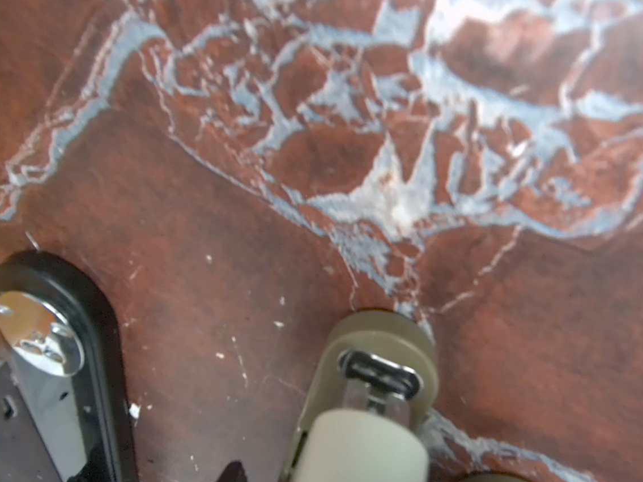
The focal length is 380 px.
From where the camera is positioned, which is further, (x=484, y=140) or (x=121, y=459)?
(x=121, y=459)

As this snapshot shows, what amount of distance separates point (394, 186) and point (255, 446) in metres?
0.095

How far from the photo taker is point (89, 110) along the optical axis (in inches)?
3.29

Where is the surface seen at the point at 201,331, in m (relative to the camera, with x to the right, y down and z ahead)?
(-0.033, 0.024, 0.105)

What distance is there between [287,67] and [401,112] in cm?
2.2

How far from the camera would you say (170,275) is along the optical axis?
9.9cm

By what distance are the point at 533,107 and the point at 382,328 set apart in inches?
1.90

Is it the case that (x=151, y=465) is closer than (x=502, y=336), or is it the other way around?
(x=502, y=336)

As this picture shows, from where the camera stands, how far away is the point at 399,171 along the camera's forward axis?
74 millimetres

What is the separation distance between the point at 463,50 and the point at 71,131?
0.272 ft

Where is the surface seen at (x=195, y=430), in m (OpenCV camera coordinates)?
(-0.043, 0.061, 0.127)

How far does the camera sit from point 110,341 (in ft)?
0.363

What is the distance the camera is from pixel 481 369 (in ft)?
0.292

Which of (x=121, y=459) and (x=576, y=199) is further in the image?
(x=121, y=459)

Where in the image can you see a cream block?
[358,456]

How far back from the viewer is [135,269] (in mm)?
101

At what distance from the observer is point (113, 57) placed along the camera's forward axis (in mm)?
77

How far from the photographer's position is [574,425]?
0.090 m
